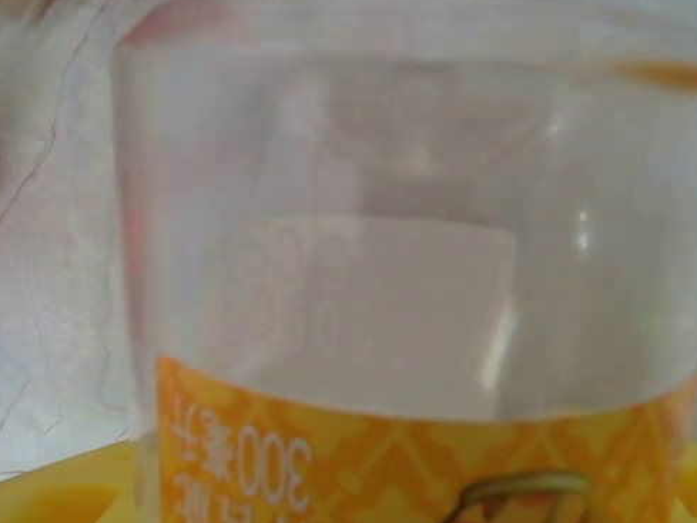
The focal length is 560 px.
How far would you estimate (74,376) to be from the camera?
0.125m

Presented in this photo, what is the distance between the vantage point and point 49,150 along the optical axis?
11.3 cm

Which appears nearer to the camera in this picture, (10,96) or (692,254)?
(692,254)

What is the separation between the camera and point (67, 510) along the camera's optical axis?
0.074 meters

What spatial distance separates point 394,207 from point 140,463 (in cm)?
4.8

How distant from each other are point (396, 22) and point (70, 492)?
0.079 meters

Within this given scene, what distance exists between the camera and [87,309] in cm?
11.9

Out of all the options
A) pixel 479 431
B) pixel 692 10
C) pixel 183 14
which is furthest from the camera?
pixel 183 14

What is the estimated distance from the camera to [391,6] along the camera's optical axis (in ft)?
0.277

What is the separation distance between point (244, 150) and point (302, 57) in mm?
17

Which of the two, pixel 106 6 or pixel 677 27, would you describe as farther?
pixel 106 6

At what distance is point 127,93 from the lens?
0.341ft

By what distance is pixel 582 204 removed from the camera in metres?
0.076

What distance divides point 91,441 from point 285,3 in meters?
0.102

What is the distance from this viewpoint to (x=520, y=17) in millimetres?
79

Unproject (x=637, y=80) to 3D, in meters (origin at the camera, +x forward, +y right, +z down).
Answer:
(0.075, 0.040, -0.025)

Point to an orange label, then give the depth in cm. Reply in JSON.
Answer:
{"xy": [361, 475], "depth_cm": 4.6}

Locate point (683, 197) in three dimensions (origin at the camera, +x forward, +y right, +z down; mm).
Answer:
(77, 48, -9)
